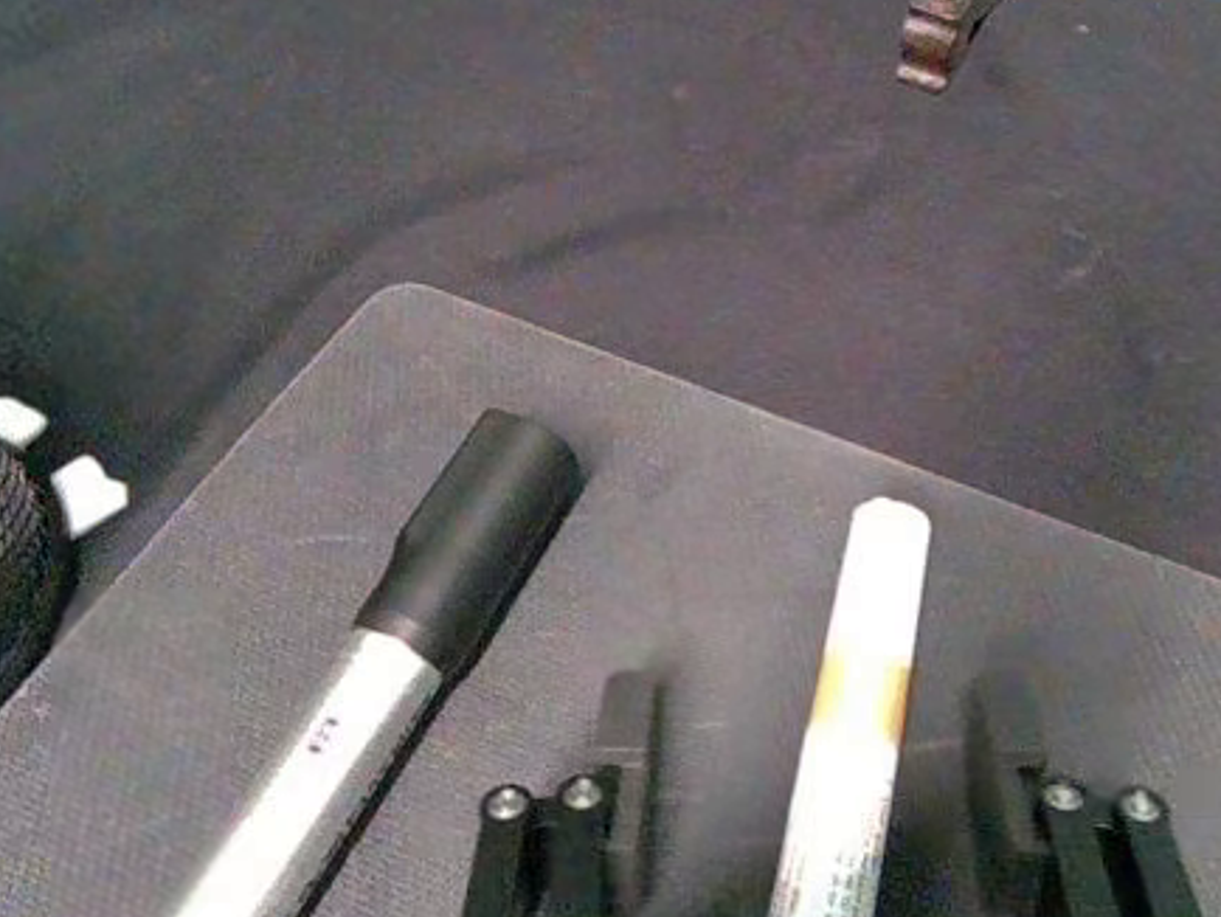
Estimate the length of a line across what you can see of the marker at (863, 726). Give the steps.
Real span ≈ 1.5 cm
Edges: (809, 715), (903, 734)
Apparent span = sqrt((903 - 809)^2 + (734 - 715)^2) = 96 px
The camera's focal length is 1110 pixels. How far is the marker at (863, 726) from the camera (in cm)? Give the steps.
Depth = focal length * real span / apparent span = 1110 * 1.5 / 96 = 17.3 cm
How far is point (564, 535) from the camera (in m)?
0.207
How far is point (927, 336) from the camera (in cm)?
23.7
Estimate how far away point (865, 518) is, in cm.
19.9
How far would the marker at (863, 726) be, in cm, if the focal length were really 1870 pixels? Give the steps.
Depth = focal length * real span / apparent span = 1870 * 1.5 / 96 = 29.2 cm
